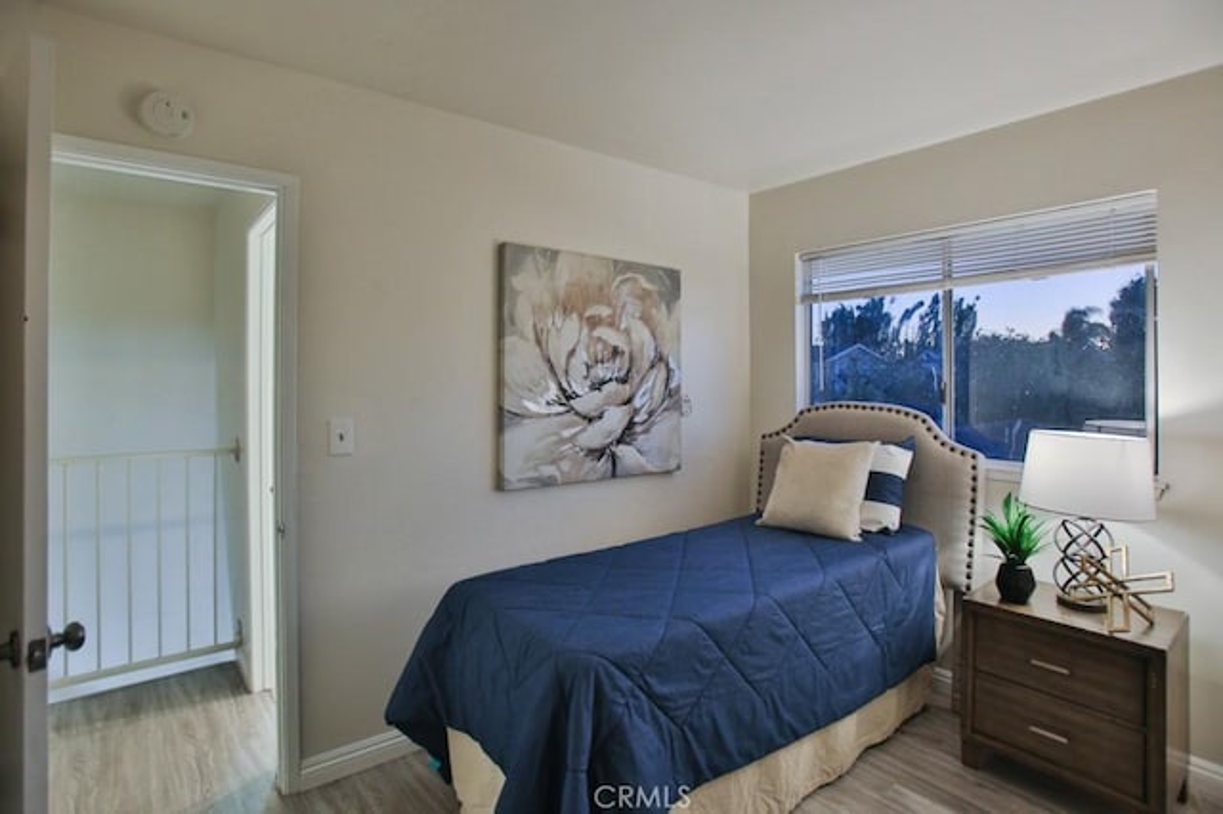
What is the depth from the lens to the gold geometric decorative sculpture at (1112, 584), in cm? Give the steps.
Edges: (1074, 564), (1152, 606)
Real size across the line of sight: about 29.9 cm
Size in pixels = sqrt((1152 - 1074)^2 + (606 - 564)^2) = 89 px
Focal length: about 670 px
Depth = focal length * real size / size in pixels = 670 * 29.9 / 89 = 225.1 cm
